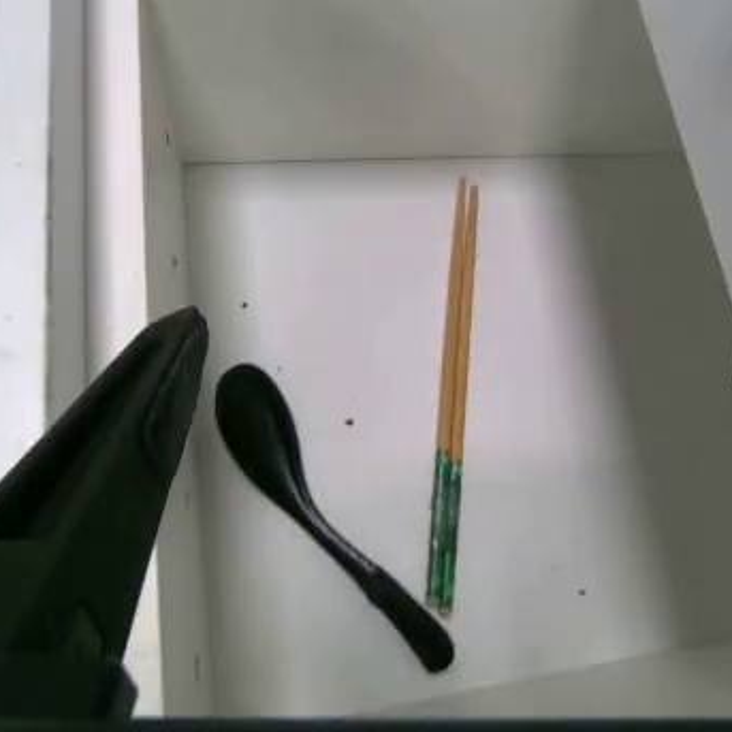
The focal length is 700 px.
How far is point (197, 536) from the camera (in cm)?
31.1
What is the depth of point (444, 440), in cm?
35.6
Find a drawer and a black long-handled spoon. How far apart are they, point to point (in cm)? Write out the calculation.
Drawer: at (244, 109), depth: about 34.8 cm
Black long-handled spoon: at (257, 430), depth: about 34.0 cm
Difference in the image plane: about 16.0 cm
Depth difference = 34.8 - 34.0 = 0.8 cm
Total distance = sqrt(difference in the image plane^2 + depth difference^2) = sqrt(16.0^2 + 0.8^2) = 16.0 cm
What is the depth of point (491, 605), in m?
0.336
